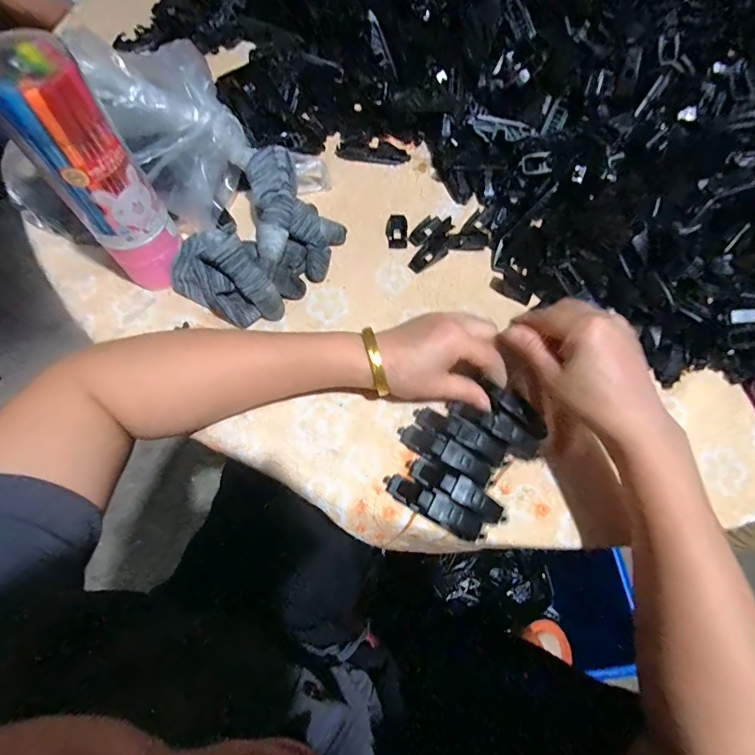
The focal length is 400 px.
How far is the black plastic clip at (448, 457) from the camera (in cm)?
31.4
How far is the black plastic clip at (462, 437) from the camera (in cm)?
31.9
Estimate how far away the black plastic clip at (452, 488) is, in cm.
30.3
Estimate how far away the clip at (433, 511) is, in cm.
30.0
